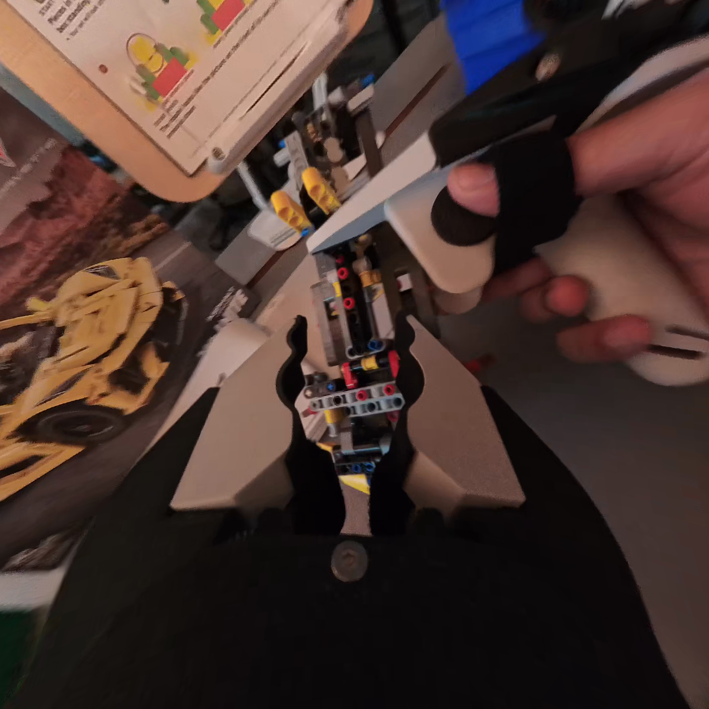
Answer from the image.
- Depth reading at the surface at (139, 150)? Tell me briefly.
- The range from the camera to the surface at (139, 150) is 29.9 cm.
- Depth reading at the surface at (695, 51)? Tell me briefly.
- The range from the camera to the surface at (695, 51) is 8.7 cm.
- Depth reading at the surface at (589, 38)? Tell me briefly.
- The range from the camera to the surface at (589, 38) is 8.6 cm.
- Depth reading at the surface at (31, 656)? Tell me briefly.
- The range from the camera to the surface at (31, 656) is 29.1 cm.
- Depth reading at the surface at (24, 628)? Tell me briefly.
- The range from the camera to the surface at (24, 628) is 30.4 cm.
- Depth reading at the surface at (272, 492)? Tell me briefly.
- The range from the camera to the surface at (272, 492) is 6.7 cm.
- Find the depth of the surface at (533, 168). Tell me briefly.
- In camera coordinates, the surface at (533, 168) has a depth of 9.3 cm.
